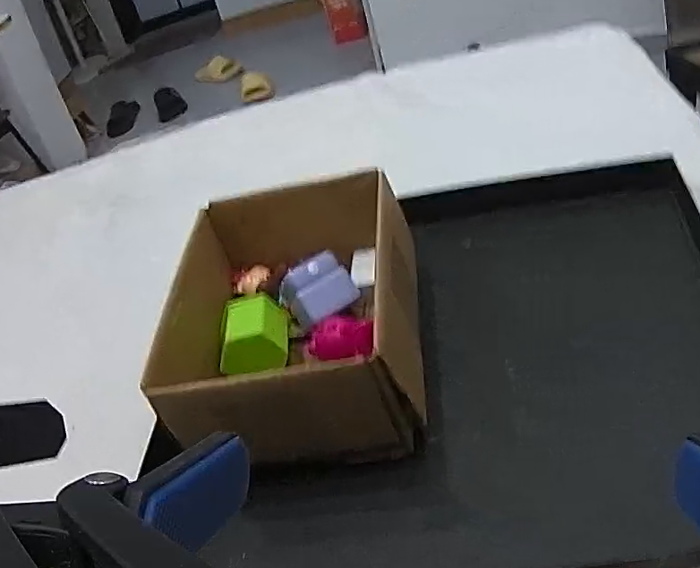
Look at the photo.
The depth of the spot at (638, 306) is 0.46 metres.
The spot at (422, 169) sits 0.70 metres from the camera.
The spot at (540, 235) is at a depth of 0.55 metres.
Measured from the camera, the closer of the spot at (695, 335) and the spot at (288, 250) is the spot at (695, 335).
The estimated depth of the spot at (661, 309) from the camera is 0.45 metres.
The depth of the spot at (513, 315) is 0.49 metres.
